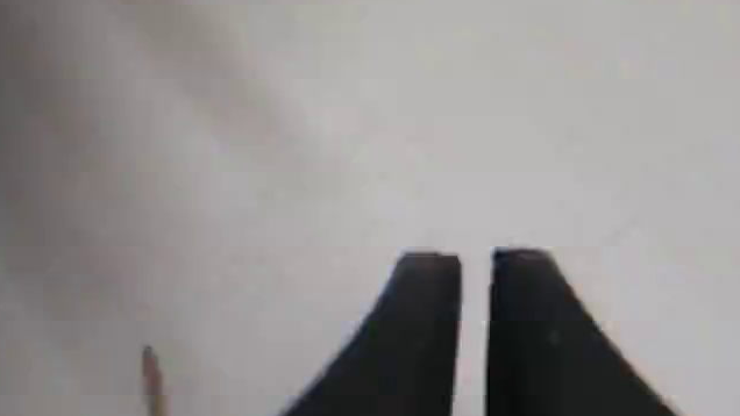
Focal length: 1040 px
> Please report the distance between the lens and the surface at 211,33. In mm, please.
~342 mm
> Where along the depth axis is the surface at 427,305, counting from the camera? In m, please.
~0.101 m
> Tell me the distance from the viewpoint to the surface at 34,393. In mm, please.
~323 mm
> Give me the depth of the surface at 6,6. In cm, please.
~35.1 cm
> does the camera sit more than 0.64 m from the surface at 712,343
no
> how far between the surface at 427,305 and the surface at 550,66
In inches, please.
~9.5 in
